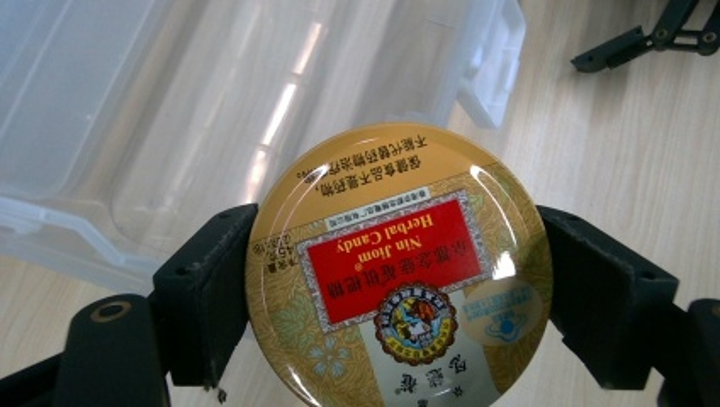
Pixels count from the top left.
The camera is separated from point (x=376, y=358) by 78 millimetres.
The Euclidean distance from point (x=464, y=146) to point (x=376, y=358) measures 50 millimetres.
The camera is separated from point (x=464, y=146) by 82 millimetres.
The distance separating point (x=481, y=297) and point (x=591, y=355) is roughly 25 millimetres.
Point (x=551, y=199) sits 246 millimetres from the camera.
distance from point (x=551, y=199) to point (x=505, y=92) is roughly 90 millimetres
